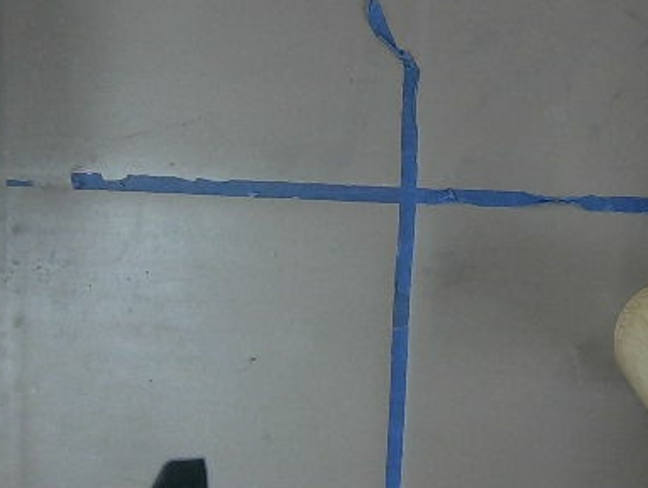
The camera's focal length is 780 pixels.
depth of the surface at (x=476, y=287)
[m] Leave out the unit.
0.489

Judge whether the surface at (x=513, y=422) lies more than 0.8 m away from the camera.
no

From where this photo was taken, how far away is the surface at (x=469, y=246), in m? Leave out the unit.
0.484

Depth reading at the surface at (x=117, y=195), in m? Leave out the unit.
0.501

Camera-to-surface at (x=258, y=78) range, in m? Leave out the unit.
0.478

camera to the surface at (x=510, y=231) distance pls
[m] Leave out the unit.
0.480

I want to know how far the surface at (x=376, y=309) is from the camera. [m] Leave out the unit.
0.498

